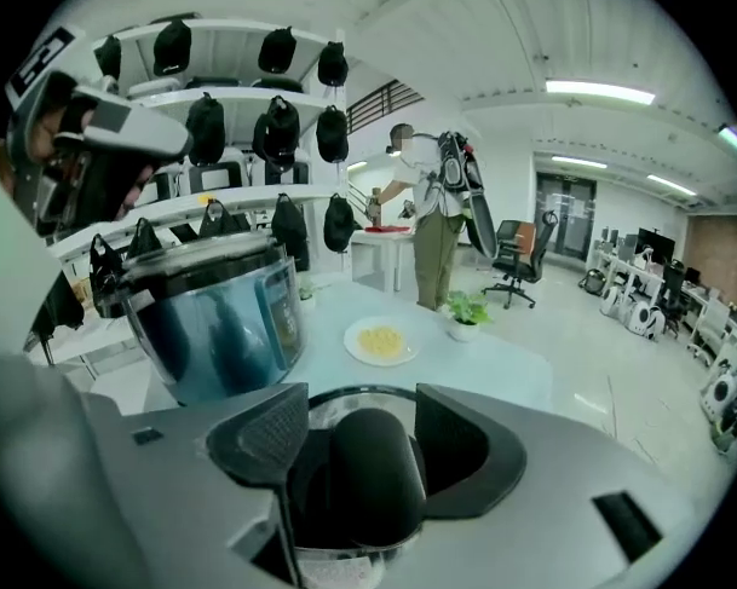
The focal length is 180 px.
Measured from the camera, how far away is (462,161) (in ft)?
3.013

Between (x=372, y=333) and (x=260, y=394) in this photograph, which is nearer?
(x=260, y=394)

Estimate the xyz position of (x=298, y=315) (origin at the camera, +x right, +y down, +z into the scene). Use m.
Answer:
(-0.106, 0.031, 0.263)

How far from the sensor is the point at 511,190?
2766mm

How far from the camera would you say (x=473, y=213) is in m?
0.982

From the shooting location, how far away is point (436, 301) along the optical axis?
142.1cm

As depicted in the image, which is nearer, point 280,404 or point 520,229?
point 280,404

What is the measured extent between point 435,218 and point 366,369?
44.10 inches

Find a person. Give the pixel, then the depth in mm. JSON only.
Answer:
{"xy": [436, 215], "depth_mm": 1100}

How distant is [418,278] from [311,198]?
3.080ft

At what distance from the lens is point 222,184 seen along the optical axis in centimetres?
59.5

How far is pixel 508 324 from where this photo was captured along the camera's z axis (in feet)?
5.073

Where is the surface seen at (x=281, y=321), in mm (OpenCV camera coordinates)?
(-111, 34, 217)

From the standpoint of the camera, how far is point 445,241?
117.0 centimetres

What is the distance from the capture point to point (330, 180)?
89.8 cm

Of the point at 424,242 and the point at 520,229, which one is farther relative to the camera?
the point at 520,229

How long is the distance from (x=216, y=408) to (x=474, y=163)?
1544mm

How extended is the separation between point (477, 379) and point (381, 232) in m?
1.359
